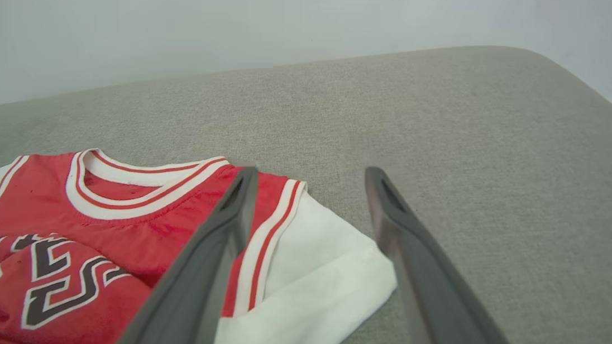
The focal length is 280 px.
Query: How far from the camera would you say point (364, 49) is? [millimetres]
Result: 531 mm.
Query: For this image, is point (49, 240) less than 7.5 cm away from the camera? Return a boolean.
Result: False
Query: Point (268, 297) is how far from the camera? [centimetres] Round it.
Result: 17 cm.
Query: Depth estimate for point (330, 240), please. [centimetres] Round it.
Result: 19 cm.
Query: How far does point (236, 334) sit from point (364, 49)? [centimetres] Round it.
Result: 53 cm.
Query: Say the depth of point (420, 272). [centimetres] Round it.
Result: 7 cm.
